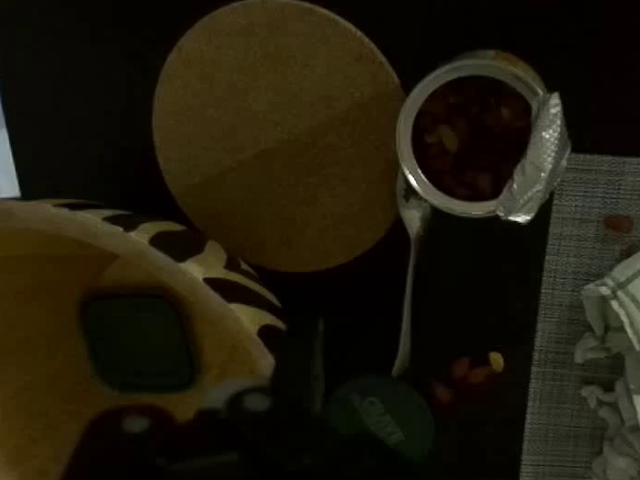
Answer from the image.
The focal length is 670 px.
What distance separates the round board at column 276, row 132 from the camera?
1) 31 centimetres
2) 45 centimetres
3) 21 centimetres
4) 15 centimetres
2
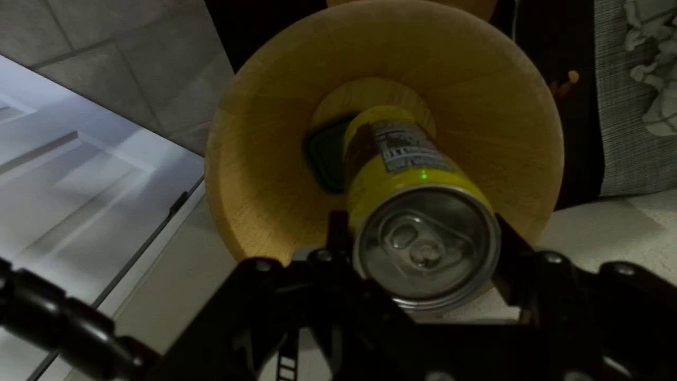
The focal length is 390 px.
What distance separates the bowl at column 264, row 184 from the camera?
1) 24 centimetres
2) 40 centimetres
3) 67 centimetres
2
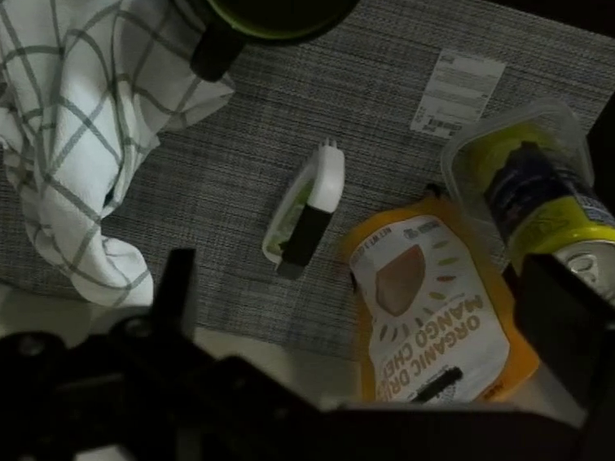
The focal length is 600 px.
What distance separates the white brush at column 308, row 206 from the camera?
1) 40 centimetres
2) 26 centimetres
3) 11 centimetres
4) 17 centimetres
1
